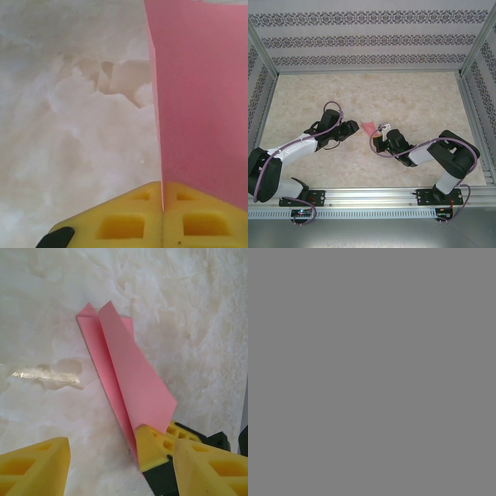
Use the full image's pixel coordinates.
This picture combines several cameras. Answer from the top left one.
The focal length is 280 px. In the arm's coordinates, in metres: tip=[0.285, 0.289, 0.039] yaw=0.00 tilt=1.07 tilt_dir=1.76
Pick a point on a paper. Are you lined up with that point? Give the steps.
Paper: pixel (221, 108)
Going straight down, the gripper lands at: (189, 212)
Gap right in the picture ≈ 0.019 m
Gap up in the picture ≈ 0.044 m
Picture right, in the arm's axes = (cos(yaw), sin(yaw)) = (cos(0.00), sin(0.00)) = (1.000, 0.000)
Picture up, in the arm's axes = (-sin(yaw), cos(yaw)) = (0.000, 1.000)
Move = gap right × picture right + gap up × picture up = 0.019 × (1.000, 0.000) + 0.044 × (0.000, 1.000) = (0.019, 0.044) m
Goal = tip + move = (0.285, 0.289) + (0.019, 0.044) = (0.304, 0.333) m
Length of the move = √(0.019² + 0.044²) = 0.048 m
Lined up (within 0.02 m)? 0.048 ≥ 0.02, so no
